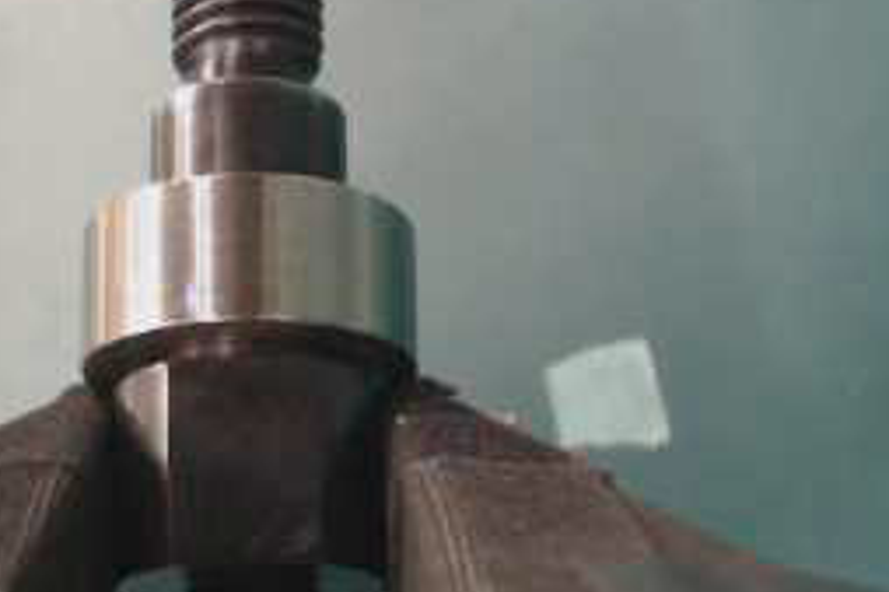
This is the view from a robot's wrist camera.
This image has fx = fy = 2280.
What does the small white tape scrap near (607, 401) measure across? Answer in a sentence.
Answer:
For the small white tape scrap near (607, 401), the width is 1.1cm.
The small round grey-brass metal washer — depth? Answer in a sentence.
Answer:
From the viewpoint of this photo, the small round grey-brass metal washer is 15.6cm away.
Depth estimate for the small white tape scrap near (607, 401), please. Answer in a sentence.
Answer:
The distance from the camera to the small white tape scrap near (607, 401) is 23.1cm.
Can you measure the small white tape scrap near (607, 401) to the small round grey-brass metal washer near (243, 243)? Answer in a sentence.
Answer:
In the real scene, the small white tape scrap near (607, 401) and the small round grey-brass metal washer near (243, 243) are separated by 8.4cm, point to point.
